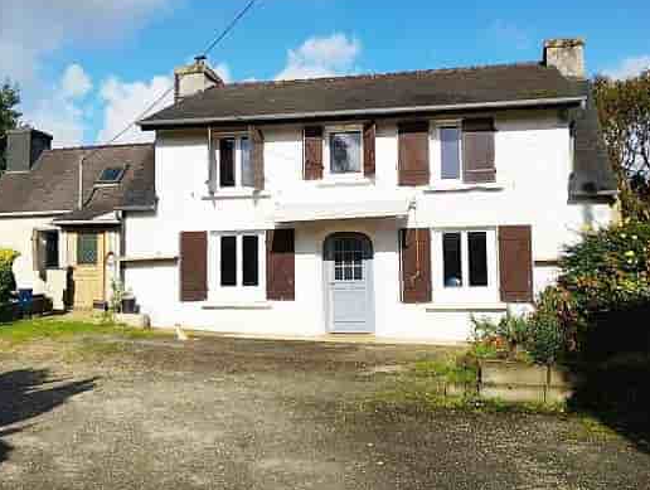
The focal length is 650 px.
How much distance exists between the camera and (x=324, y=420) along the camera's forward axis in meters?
8.39

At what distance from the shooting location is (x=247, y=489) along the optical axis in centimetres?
589

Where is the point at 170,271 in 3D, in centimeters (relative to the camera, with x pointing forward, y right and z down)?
(1767, -426, 73)

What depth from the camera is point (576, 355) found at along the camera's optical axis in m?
10.2

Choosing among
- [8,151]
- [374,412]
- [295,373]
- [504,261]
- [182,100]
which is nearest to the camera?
[374,412]

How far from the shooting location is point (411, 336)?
54.4 feet

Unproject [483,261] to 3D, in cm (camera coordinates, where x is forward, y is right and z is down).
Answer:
(1662, 396, 40)

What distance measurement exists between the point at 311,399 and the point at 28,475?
432 centimetres

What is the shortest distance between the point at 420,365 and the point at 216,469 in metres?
6.48

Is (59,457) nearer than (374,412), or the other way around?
(59,457)

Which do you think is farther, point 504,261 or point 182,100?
point 182,100

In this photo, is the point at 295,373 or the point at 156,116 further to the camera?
the point at 156,116

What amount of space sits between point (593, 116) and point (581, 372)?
1245 centimetres

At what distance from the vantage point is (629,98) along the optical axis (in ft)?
104

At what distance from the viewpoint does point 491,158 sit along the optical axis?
16637 mm

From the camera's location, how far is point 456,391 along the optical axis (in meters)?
9.54

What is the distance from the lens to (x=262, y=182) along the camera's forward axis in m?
17.3

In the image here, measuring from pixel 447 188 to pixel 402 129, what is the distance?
1.93 meters

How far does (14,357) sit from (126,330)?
3707mm

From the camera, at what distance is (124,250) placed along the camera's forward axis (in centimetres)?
1796

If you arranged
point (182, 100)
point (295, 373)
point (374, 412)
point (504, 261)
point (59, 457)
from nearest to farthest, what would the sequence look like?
point (59, 457)
point (374, 412)
point (295, 373)
point (504, 261)
point (182, 100)

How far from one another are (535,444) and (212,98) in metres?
15.0

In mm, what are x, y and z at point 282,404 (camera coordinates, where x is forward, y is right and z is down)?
(9202, -602, 2258)
